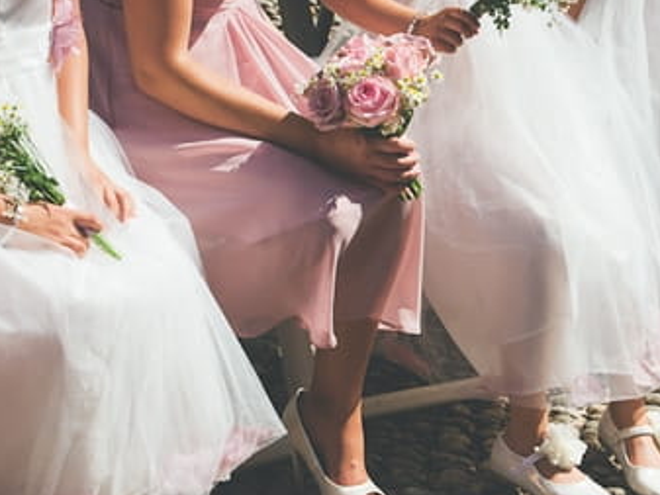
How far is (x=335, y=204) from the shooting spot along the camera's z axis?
3.81 meters

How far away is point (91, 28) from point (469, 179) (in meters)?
1.00

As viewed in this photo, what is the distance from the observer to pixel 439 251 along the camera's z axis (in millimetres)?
4184

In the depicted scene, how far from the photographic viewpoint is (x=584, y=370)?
4097 millimetres

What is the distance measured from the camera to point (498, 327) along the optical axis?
4109 mm

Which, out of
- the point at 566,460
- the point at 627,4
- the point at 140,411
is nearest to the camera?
the point at 140,411

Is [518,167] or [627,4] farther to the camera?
[627,4]

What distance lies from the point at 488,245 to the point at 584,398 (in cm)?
45

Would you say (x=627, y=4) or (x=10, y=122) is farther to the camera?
(x=627, y=4)

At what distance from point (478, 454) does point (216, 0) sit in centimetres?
136

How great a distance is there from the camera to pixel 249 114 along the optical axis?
3.93 metres

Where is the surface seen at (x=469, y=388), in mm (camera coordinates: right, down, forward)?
(382, 388, 4583)

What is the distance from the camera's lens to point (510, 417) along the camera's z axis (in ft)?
13.7

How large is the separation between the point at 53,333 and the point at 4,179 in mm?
356

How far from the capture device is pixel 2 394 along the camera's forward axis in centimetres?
334

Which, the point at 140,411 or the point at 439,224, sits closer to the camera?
the point at 140,411

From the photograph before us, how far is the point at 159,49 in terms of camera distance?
387 cm

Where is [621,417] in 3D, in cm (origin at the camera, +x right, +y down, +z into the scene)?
(75, 44, 429)

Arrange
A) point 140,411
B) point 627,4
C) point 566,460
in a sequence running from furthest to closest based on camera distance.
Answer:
1. point 627,4
2. point 566,460
3. point 140,411

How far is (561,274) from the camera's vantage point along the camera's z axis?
13.3 feet

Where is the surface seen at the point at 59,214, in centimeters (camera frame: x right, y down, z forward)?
(-57, -7, 352)

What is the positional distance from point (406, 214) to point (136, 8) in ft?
2.57

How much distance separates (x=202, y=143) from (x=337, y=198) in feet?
1.19
